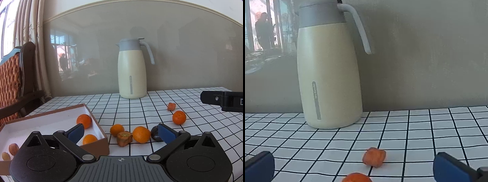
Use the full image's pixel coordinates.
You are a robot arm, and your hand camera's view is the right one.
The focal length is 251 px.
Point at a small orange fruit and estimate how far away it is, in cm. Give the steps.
Location: (374, 156)
Opposite edges: (364, 154), (384, 160)
Size in pixels = √((384 - 364)² + (160 - 154)²) = 21 px
Real size ≈ 3.1 cm
Depth = focal length × real size / size in pixels = 251 × 3.1 / 21 = 37.1 cm
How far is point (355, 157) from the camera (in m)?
0.392
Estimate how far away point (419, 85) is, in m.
0.586
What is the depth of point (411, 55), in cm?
57.5
